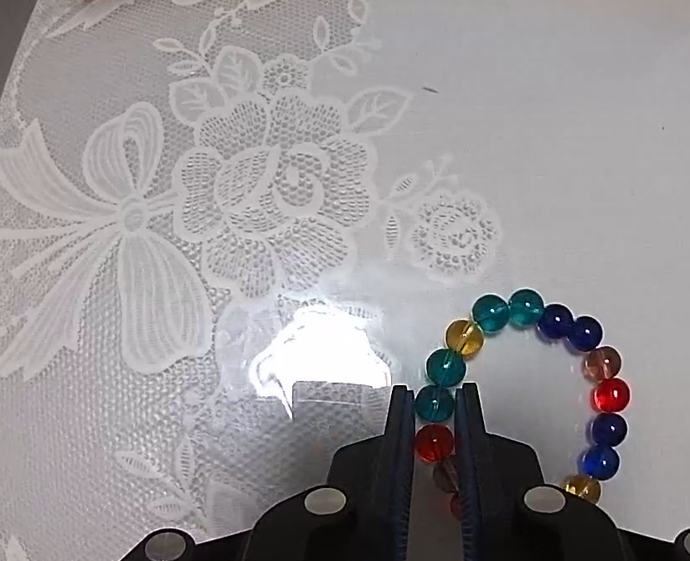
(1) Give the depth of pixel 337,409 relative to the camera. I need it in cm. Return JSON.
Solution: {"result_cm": 13.0}
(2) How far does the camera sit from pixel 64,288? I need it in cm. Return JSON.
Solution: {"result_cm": 14.3}
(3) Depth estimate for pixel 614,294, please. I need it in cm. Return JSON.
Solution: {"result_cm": 13.6}
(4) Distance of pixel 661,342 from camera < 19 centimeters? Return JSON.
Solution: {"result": true}
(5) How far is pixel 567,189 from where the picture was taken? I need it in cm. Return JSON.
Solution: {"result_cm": 14.6}
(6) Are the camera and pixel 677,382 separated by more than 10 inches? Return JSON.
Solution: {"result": false}
